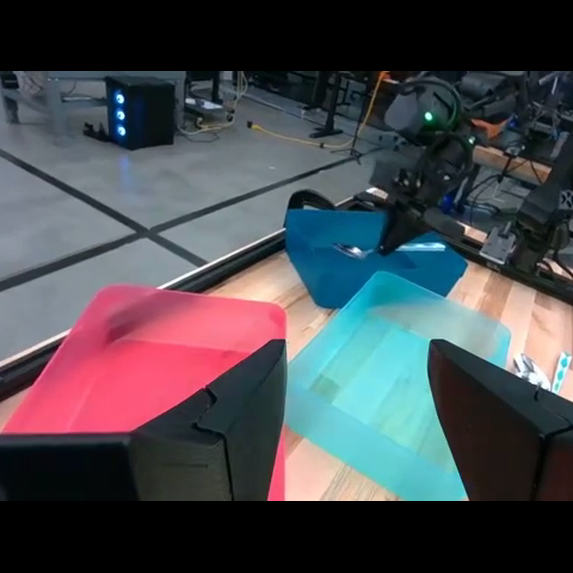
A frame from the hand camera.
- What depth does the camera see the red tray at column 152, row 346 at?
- ~433 millimetres.
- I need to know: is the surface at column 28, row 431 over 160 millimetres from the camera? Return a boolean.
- True
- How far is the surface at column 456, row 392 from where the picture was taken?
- ~84 millimetres.
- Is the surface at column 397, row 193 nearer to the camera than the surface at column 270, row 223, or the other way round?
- The surface at column 397, row 193.
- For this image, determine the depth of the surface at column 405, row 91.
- ~472 millimetres.
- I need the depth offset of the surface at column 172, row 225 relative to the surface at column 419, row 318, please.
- ~1829 millimetres.
